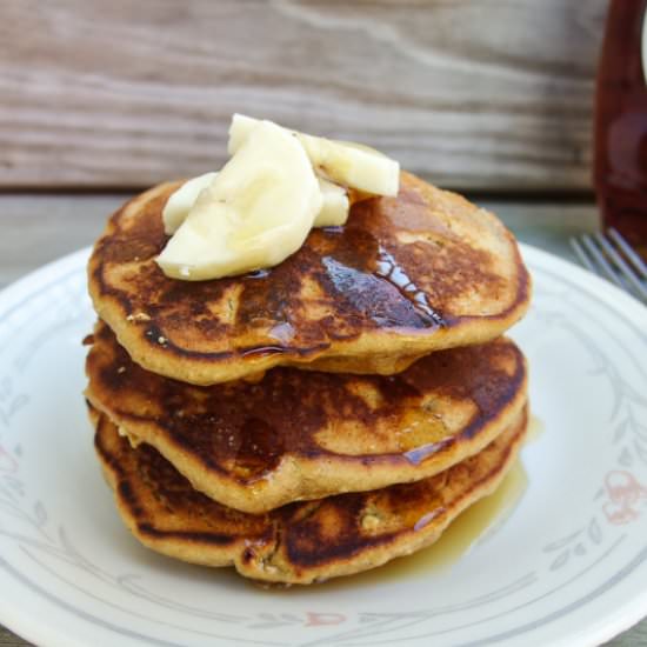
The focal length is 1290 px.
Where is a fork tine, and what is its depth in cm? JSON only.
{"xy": [601, 261], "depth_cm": 45.1}
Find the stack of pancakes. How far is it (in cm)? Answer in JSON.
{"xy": [308, 385], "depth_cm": 30.1}
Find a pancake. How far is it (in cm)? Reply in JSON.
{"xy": [314, 289], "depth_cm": 29.4}
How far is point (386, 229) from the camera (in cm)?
31.4
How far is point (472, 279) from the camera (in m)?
0.31
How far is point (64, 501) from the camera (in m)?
0.31
